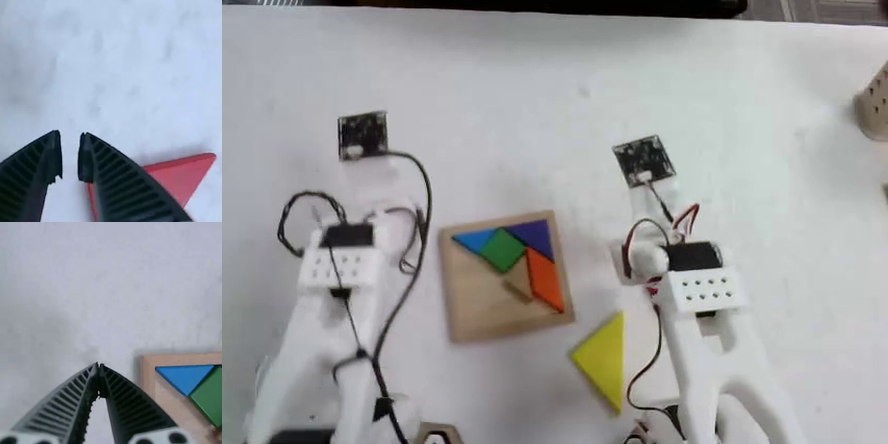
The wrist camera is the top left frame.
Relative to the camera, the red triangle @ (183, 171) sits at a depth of 0.165 m.
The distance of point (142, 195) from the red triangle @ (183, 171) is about 0.076 m.
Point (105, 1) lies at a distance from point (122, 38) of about 0.021 m.
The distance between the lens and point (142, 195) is 0.094 m.
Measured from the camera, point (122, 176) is 0.103 m away.
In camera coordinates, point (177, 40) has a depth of 0.168 m.
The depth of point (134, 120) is 0.168 m.
